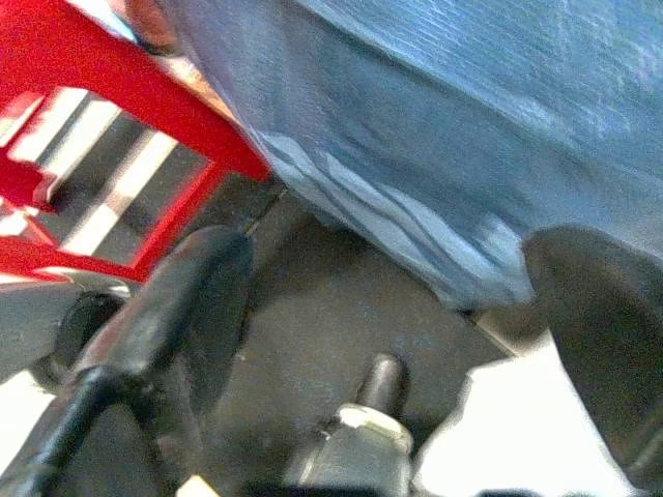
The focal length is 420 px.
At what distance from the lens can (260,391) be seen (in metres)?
0.719

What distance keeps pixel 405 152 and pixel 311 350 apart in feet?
1.729

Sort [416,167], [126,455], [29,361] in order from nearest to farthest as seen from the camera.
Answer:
1. [126,455]
2. [416,167]
3. [29,361]

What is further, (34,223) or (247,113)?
(34,223)

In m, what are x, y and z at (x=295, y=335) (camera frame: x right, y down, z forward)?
(-0.062, 0.159, 0.719)

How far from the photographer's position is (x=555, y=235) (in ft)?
0.307

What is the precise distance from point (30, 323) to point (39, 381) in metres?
0.062

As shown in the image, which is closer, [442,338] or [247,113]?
[247,113]

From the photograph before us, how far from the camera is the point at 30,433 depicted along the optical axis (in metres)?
0.056

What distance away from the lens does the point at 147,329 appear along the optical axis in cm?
6.0

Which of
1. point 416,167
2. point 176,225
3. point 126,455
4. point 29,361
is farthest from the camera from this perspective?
point 176,225

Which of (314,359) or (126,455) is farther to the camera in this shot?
(314,359)

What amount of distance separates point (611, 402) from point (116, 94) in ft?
1.693

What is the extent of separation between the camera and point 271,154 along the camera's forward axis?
404mm

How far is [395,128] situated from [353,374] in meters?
0.544

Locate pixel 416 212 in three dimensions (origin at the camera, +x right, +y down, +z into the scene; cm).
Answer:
(6.4, -2.3, 31.4)

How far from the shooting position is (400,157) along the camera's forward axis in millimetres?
256

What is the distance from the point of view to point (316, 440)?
0.973 ft

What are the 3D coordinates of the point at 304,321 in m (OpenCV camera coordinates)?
(-0.048, 0.134, 0.718)

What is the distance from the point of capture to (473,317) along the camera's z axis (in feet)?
2.258

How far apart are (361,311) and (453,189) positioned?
0.476m

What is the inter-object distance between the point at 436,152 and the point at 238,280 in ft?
0.549

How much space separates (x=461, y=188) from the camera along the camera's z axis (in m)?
0.241
